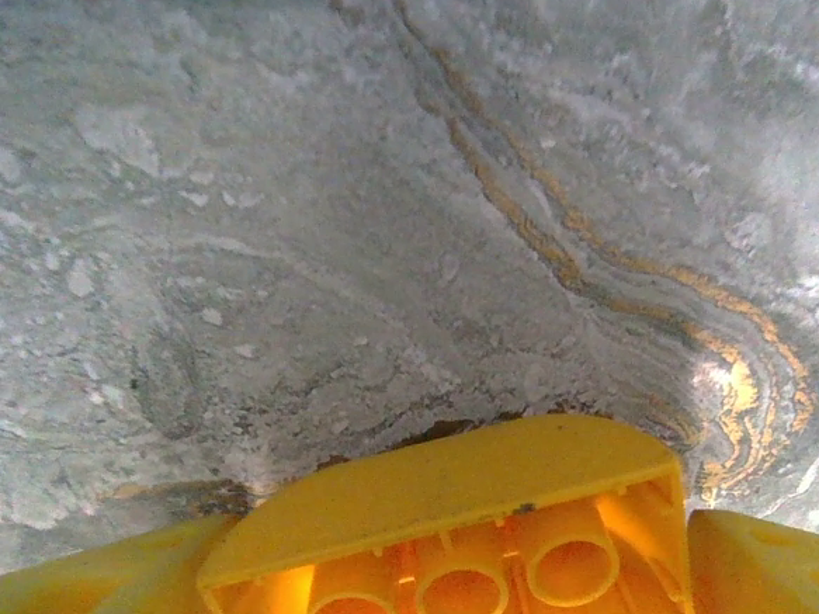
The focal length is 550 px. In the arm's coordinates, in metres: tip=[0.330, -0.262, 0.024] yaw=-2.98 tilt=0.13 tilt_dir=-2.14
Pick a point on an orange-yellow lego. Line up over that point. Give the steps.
Orange-yellow lego: pixel (464, 491)
Going straight down, the gripper lands at: (464, 544)
Error right in the image ≈ -0.001 m
Error up in the image ≈ 0.019 m
Image right, in the arm's axes = (cos(yaw), sin(yaw)) = (cos(-2.98), sin(-2.98)) = (-0.987, -0.161)
Image up, in the arm's axes = (-sin(yaw), cos(yaw)) = (0.161, -0.987)
Move = error right × image right + error up × image up = -0.001 × (-0.987, -0.161) + 0.019 × (0.161, -0.987) = (0.004, -0.019) m
Goal = tip + move = (0.330, -0.262) + (0.004, -0.019) = (0.334, -0.281) m
Distance to move = √(0.004² + (-0.019)²) = 0.019 m
Lined up before moving (within 0.02 m)? 0.019 < 0.02, so yes
